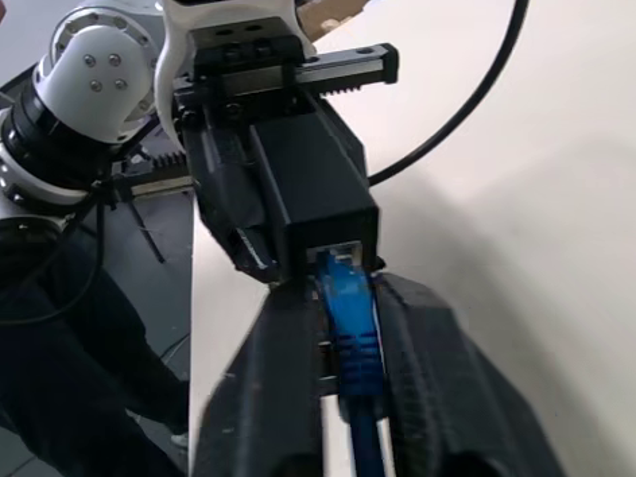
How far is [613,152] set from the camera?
281mm

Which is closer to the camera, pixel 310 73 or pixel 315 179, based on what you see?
pixel 315 179

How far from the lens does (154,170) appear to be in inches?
7.46

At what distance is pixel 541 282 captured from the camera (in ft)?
0.800

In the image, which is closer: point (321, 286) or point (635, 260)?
point (321, 286)

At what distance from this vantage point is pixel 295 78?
0.582 feet

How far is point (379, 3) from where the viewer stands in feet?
2.166

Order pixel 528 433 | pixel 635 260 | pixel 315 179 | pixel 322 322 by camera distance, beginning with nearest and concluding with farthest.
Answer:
pixel 528 433, pixel 322 322, pixel 315 179, pixel 635 260

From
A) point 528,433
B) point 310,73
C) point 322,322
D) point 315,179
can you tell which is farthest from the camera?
point 310,73

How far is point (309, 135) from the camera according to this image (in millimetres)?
131

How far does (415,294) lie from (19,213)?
26.7cm

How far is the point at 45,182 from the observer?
0.918 feet

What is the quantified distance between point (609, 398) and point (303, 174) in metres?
0.151

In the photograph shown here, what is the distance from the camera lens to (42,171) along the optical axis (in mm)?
276

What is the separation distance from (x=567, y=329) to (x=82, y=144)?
24.6 centimetres

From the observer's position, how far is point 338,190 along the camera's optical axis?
0.376 feet

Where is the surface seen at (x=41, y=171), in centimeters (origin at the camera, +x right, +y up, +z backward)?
(-14.7, 3.6, -27.6)

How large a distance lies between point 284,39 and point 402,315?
12.0 cm

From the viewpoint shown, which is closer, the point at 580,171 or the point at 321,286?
the point at 321,286

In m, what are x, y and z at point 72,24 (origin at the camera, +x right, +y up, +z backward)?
(-0.113, 0.099, -0.240)

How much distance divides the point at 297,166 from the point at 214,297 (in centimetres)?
24.5

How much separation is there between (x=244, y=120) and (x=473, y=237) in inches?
6.23

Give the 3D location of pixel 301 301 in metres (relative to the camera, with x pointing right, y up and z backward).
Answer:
(-0.003, -0.010, -0.085)
